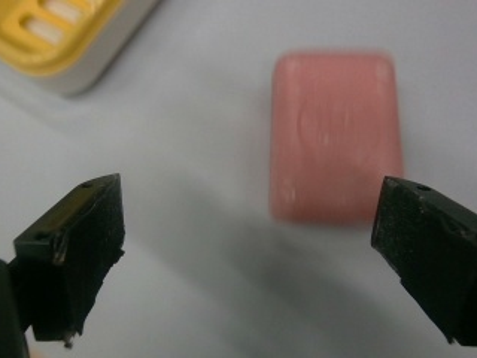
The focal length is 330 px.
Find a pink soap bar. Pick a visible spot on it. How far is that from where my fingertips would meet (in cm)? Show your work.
Where the fingertips would meet: pixel (241, 197), depth ≈ 11.2 cm
Pink soap bar: pixel (336, 140), depth ≈ 13.2 cm
Forward = object depth - fingertip depth = 13.2 - 11.2 = 2.0 cm
Right of the fingertips ≈ 4.0 cm
Down from the fingertips ≈ -2.2 cm
Straight-line distance = √(forward² + right² + down²) = √(2.0² + 4.0² + (-2.2)²) = 5.0 cm
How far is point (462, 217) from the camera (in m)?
0.068
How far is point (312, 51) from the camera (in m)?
0.180
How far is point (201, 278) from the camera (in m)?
0.152
